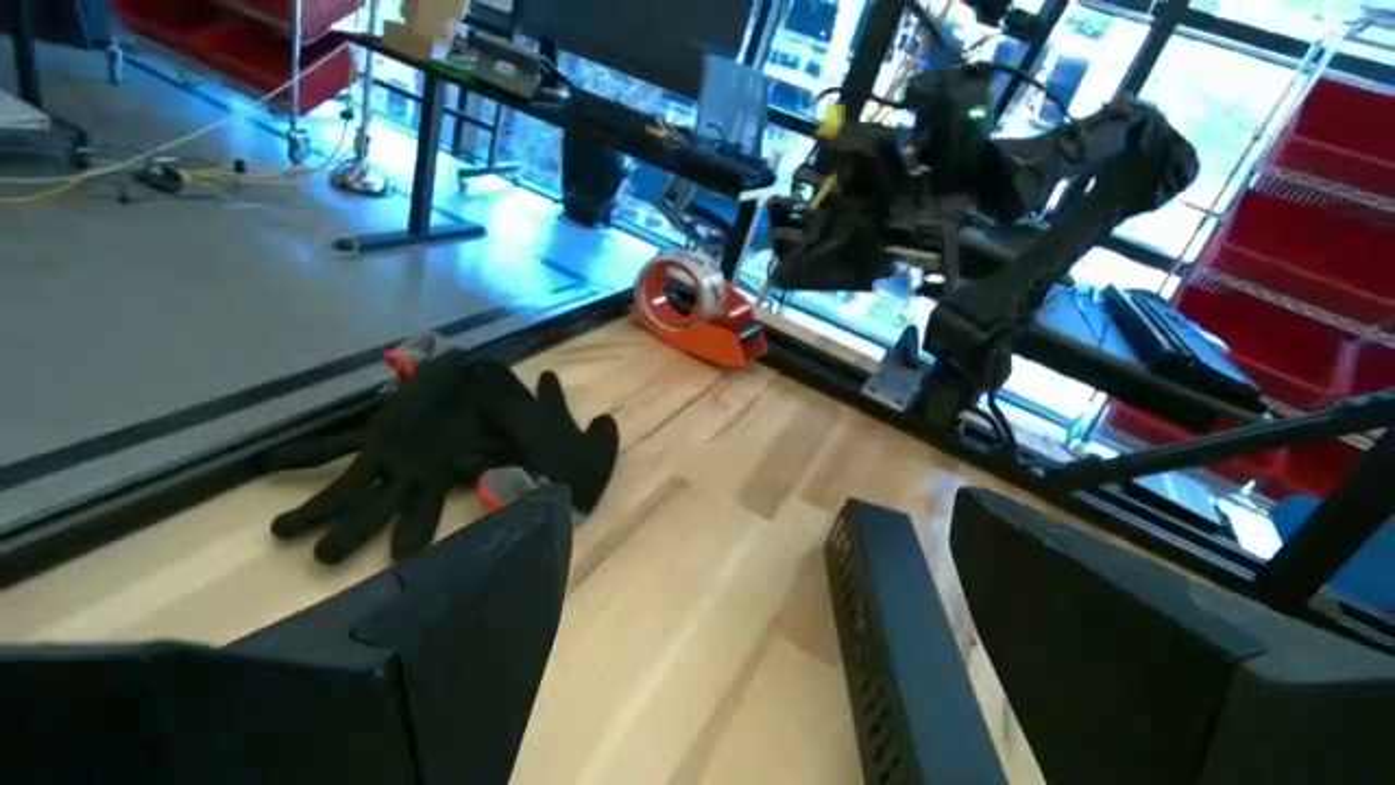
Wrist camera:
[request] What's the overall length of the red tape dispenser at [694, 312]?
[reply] about 0.158 m
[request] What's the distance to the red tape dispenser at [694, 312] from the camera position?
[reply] about 0.763 m
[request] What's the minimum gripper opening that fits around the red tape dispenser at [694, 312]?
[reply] about 0.092 m
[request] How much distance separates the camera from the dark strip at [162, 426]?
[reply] about 1.544 m
